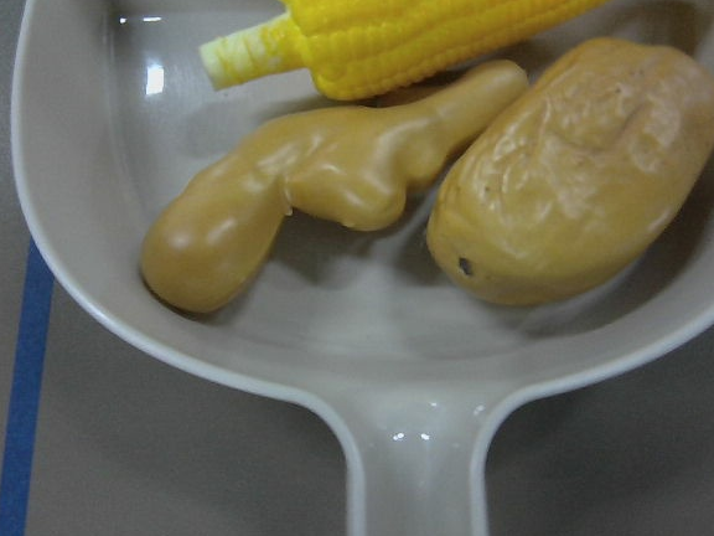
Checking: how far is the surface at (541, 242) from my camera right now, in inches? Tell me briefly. The surface at (541, 242) sits about 5.8 in away.
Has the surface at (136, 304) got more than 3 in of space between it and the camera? yes
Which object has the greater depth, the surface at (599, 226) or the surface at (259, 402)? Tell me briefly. The surface at (259, 402) sits farther back.
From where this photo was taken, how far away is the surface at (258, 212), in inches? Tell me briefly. Somewhere near 6.7 in.
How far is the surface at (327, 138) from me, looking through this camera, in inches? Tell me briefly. 6.9 in.
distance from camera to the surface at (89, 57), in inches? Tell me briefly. Somewhere near 7.8 in.
